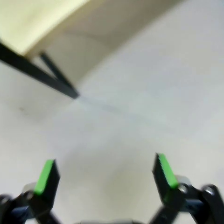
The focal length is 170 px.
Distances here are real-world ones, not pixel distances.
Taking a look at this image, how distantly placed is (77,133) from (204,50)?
277mm

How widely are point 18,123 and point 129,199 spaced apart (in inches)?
9.19

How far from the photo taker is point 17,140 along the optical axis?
0.27 m

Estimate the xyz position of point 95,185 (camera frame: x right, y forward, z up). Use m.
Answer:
(-0.026, 0.259, -0.122)

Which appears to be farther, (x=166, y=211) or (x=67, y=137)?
(x=67, y=137)

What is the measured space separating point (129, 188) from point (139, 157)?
0.06m

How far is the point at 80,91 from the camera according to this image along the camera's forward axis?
270 millimetres

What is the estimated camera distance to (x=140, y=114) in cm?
26.6

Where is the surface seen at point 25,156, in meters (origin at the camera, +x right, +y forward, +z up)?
(-0.152, 0.263, -0.077)

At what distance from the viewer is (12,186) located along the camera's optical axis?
25.8cm

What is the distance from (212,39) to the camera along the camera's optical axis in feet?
0.89

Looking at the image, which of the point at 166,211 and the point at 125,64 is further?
the point at 125,64

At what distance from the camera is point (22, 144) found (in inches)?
10.43

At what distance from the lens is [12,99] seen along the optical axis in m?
0.27

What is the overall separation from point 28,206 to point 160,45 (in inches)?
11.51

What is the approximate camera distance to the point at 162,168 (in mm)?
112
